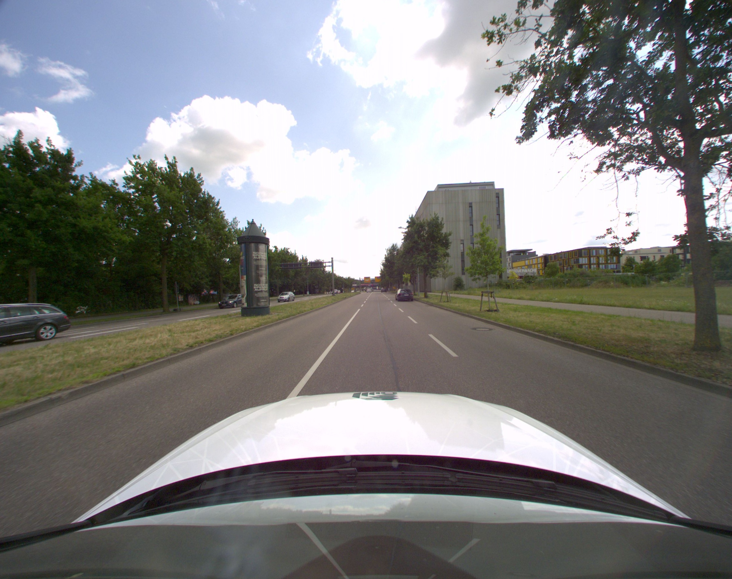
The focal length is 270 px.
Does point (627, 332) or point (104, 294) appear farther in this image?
point (104, 294)

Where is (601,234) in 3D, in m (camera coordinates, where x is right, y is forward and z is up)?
(6.89, 8.20, 1.58)

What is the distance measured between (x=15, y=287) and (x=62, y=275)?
443 centimetres

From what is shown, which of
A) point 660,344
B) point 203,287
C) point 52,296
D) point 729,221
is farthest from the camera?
point 203,287

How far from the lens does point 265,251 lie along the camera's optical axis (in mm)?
15404

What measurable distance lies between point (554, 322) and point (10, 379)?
13769 millimetres

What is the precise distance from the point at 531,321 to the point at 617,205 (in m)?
4.57

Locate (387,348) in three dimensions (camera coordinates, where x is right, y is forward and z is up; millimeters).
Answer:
(400, 6870, -1489)

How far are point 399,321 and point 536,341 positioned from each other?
19.0 ft

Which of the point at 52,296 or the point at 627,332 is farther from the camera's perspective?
the point at 52,296

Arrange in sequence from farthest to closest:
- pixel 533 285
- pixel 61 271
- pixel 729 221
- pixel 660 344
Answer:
1. pixel 533 285
2. pixel 61 271
3. pixel 729 221
4. pixel 660 344

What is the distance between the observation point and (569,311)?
13.2 m

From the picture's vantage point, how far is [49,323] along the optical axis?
10.7 m

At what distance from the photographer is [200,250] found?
26.4 m

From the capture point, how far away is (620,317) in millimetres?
10161

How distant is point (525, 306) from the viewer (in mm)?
16637

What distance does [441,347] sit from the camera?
6908mm

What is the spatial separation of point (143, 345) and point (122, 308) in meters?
27.9

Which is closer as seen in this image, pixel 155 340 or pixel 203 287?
pixel 155 340

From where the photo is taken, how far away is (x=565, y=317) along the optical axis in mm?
11593

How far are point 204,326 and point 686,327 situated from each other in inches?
619

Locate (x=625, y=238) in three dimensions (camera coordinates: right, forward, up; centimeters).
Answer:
(744, 800, 142)

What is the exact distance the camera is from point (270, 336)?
888 centimetres
